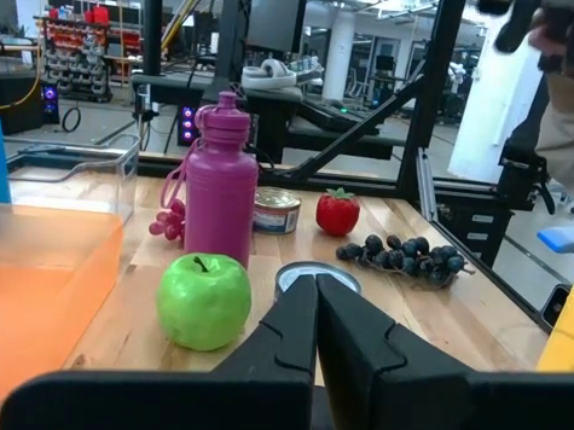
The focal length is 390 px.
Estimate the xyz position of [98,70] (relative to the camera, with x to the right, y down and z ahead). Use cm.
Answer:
(-237.3, -181.8, 487.4)

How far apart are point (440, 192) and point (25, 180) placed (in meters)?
0.777

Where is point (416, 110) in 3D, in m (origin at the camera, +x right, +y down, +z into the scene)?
(0.249, -0.201, 0.758)

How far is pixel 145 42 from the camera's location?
106.0cm

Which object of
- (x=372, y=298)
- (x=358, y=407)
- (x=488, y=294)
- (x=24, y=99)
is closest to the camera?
(x=358, y=407)

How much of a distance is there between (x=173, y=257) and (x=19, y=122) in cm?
498.2

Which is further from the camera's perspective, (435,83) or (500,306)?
(435,83)

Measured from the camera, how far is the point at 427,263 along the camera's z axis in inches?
18.88

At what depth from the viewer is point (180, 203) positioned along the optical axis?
0.494m

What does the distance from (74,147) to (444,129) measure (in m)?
4.673

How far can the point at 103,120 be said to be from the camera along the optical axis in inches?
197.06

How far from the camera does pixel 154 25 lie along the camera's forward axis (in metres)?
1.033

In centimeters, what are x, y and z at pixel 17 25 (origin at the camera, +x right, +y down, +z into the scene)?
(-312.7, -219.6, 446.4)

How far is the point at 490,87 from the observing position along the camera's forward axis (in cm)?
360.7

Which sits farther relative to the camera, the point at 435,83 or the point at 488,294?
the point at 435,83

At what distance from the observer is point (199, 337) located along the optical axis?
0.305 metres

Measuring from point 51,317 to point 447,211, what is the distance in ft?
2.504

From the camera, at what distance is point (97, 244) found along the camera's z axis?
404 millimetres

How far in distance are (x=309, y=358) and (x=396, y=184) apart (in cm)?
79.2

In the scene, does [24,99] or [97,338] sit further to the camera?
[24,99]

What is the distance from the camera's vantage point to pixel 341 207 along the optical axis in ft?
1.849

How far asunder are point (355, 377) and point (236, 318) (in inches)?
10.07

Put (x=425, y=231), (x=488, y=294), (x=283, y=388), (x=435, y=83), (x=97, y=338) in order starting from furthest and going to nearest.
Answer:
(x=435, y=83) → (x=425, y=231) → (x=488, y=294) → (x=97, y=338) → (x=283, y=388)
